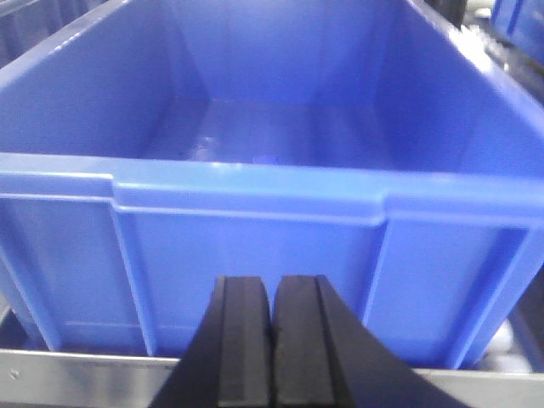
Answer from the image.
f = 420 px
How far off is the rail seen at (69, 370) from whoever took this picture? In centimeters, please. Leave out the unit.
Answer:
27.3
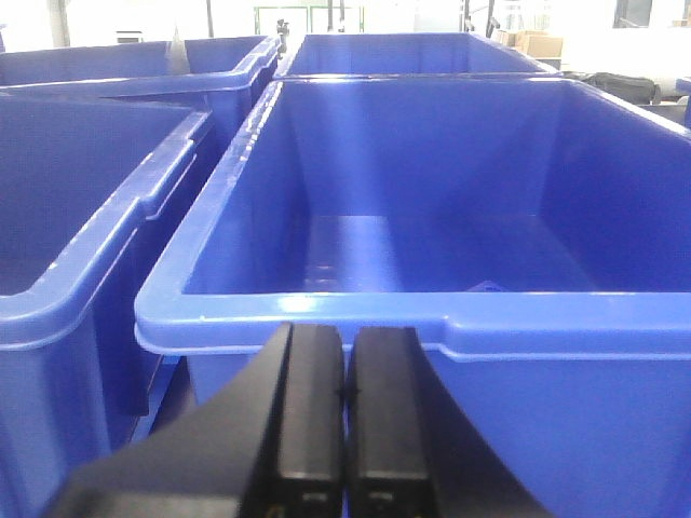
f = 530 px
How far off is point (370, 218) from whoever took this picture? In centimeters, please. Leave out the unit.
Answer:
66.8
